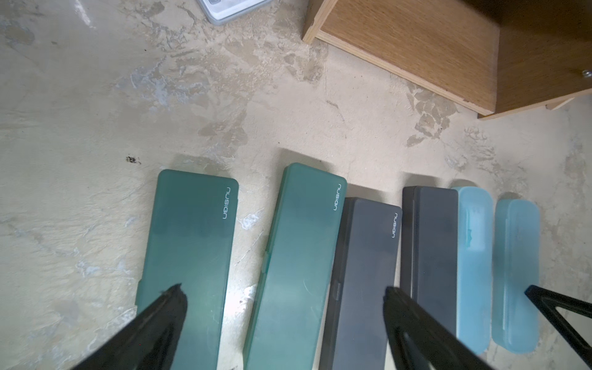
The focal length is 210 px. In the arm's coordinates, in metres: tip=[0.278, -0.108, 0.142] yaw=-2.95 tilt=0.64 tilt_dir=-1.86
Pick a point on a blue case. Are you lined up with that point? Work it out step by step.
Blue case: pixel (515, 320)
Where the gripper would land, going straight down: (247, 242)
Error right in the image ≈ 0.402 m
Error up in the image ≈ -0.129 m
Image right, in the arm's axes = (cos(yaw), sin(yaw)) = (cos(-2.95), sin(-2.95)) = (-0.982, -0.190)
Image up, in the arm's axes = (-sin(yaw), cos(yaw)) = (0.190, -0.982)
Move = error right · image right + error up · image up = 0.402 · (-0.982, -0.190) + (-0.129) · (0.190, -0.982) = (-0.419, 0.050) m
Target = tip + move = (0.278, -0.108) + (-0.419, 0.050) = (-0.141, -0.058) m
Length of the move = √((-0.419)² + 0.050²) = 0.422 m
Lined up (within 0.02 m)? 0.422 ≥ 0.02, so no
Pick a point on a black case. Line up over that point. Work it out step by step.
Black case: pixel (430, 204)
Where the gripper would land, going straight down: (247, 242)
Error right in the image ≈ 0.223 m
Error up in the image ≈ 0.035 m
Image right, in the arm's axes = (cos(yaw), sin(yaw)) = (cos(-2.95), sin(-2.95)) = (-0.982, -0.190)
Image up, in the arm's axes = (-sin(yaw), cos(yaw)) = (0.190, -0.982)
Move = error right · image right + error up · image up = 0.223 · (-0.982, -0.190) + 0.035 · (0.190, -0.982) = (-0.212, -0.077) m
Target = tip + move = (0.278, -0.108) + (-0.212, -0.077) = (0.066, -0.185) m
Length of the move = √((-0.212)² + (-0.077)²) = 0.226 m
Already lined up (within 0.02 m)? 0.226 ≥ 0.02, so no
